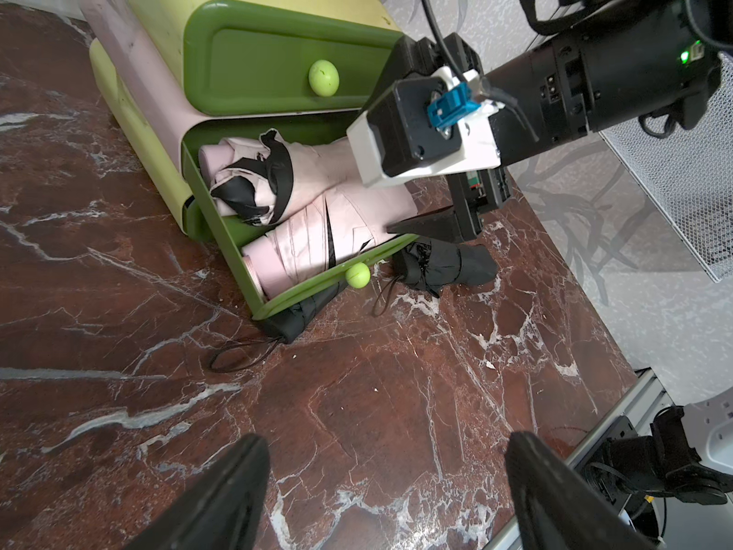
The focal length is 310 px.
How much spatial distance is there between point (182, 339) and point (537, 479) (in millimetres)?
305

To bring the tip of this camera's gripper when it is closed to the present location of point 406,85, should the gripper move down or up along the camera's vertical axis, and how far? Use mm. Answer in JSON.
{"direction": "up", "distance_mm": 127}

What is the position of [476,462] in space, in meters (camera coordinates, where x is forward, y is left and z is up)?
(0.362, -0.132, -0.211)

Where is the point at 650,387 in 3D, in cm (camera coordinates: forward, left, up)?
(60.0, -59.1, -22.0)

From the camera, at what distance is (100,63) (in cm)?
30.7

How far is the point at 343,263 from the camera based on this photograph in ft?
0.884

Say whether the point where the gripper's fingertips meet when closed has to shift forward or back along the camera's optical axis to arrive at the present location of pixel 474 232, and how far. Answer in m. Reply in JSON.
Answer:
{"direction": "forward", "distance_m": 0.114}

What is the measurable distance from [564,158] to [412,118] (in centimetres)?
80.0

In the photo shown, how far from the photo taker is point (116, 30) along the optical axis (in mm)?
252

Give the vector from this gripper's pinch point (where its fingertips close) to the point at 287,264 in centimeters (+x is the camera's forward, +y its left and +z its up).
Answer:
(16.8, 7.2, 5.8)

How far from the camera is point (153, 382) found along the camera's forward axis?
0.890 feet

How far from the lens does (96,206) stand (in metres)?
0.317

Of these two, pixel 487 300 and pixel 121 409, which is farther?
pixel 487 300

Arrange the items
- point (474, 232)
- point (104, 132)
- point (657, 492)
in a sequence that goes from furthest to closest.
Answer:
point (657, 492) > point (104, 132) > point (474, 232)

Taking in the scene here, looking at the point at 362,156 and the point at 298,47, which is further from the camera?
the point at 298,47

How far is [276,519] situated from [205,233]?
25.5cm

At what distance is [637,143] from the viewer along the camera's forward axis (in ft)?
1.887

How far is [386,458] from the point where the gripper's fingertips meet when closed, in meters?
0.261

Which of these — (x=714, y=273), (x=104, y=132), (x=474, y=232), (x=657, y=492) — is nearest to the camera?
(x=474, y=232)

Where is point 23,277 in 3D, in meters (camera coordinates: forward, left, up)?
(0.269, 0.277, -0.002)

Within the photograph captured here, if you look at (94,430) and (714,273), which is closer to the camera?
(94,430)

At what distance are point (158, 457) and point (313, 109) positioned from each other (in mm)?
296

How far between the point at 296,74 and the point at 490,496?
44.7 centimetres

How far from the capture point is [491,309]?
0.503 meters

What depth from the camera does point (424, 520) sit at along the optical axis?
30.8cm

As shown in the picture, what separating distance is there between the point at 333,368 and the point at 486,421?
219mm

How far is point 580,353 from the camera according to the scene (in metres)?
0.557
